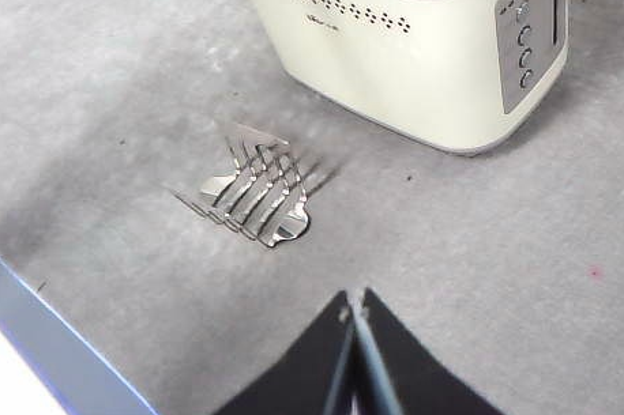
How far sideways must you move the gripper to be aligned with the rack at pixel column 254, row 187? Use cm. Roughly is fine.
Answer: 9 centimetres to the left to line up with the rack at pixel column 254, row 187.
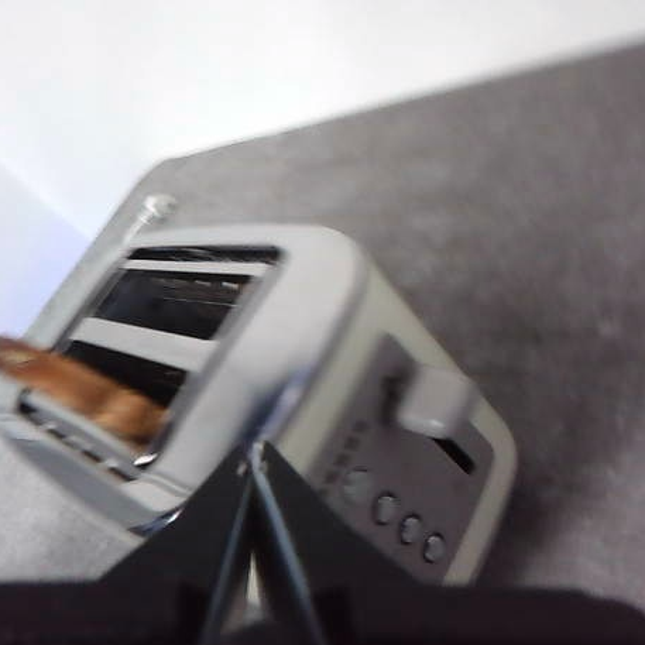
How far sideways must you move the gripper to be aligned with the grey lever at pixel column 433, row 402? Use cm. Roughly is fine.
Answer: 7 centimetres to the right to line up with the grey lever at pixel column 433, row 402.
